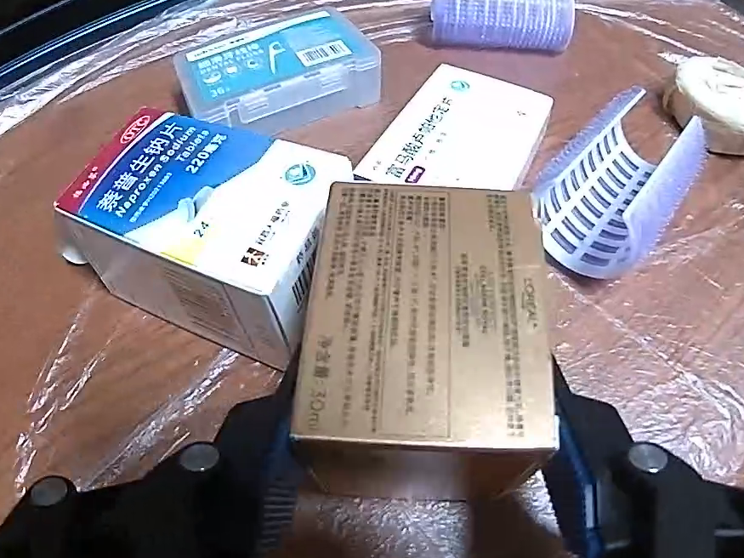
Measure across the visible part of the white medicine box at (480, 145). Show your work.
Real span ≈ 5.2 cm
Endpoints: (393, 119), (530, 160)
Span in pixels = √((530 − 393)² + (160 − 119)²) = 143 px
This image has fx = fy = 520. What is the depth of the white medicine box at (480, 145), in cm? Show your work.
Depth = focal length × real span / span in pixels = 520 × 5.2 / 143 = 18.9 cm
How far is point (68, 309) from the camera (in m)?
0.151
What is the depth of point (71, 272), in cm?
16.1
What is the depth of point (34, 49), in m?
0.230
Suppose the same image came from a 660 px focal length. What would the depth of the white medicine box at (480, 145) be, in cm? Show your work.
Depth = focal length × real span / span in pixels = 660 × 5.2 / 143 = 24.0 cm
